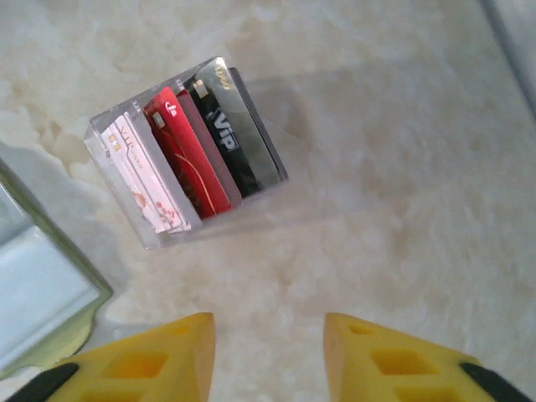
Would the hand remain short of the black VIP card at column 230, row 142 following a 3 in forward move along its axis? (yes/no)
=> yes
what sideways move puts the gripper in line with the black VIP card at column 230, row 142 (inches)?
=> left 1.0 in
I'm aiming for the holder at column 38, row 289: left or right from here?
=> left
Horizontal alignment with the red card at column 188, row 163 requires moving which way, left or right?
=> left
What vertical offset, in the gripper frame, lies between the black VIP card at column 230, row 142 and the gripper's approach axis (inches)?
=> up 0.4 in
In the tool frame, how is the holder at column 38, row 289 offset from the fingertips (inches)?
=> left 7.2 in, down 4.0 in, forward 5.4 in
